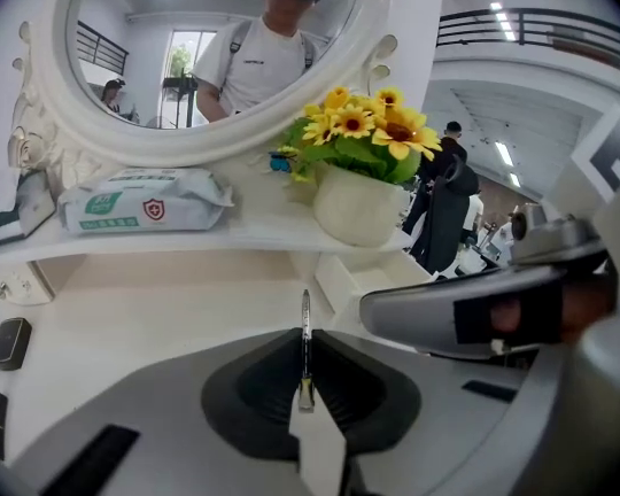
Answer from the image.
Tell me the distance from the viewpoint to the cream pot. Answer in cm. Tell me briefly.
18.0 centimetres from the camera.
